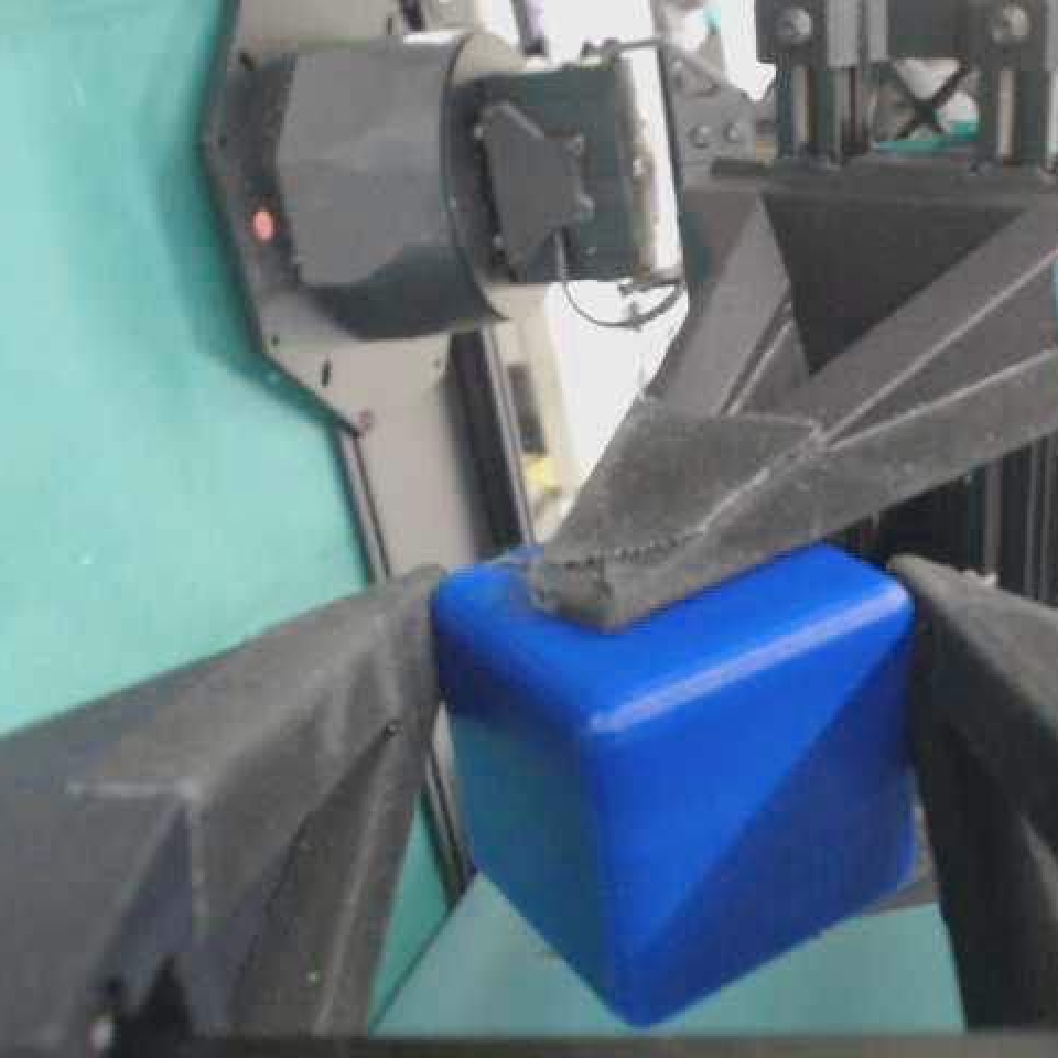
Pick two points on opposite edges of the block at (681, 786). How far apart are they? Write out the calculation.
True span ≈ 4.2 cm
Endpoints: (672, 607), (692, 1004)
Span in pixels = √((692 - 672)² + (1004 - 607)²) = 398 px
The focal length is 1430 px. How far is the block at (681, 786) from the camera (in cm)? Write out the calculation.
Depth = focal length · true span / span in pixels = 1430 · 4.2 / 398 = 15.1 cm
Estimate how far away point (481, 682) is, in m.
0.148
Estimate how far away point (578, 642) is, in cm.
14.4
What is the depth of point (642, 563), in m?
0.146
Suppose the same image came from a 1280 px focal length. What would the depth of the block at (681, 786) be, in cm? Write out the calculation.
Depth = focal length · true span / span in pixels = 1280 · 4.2 / 398 = 13.5 cm
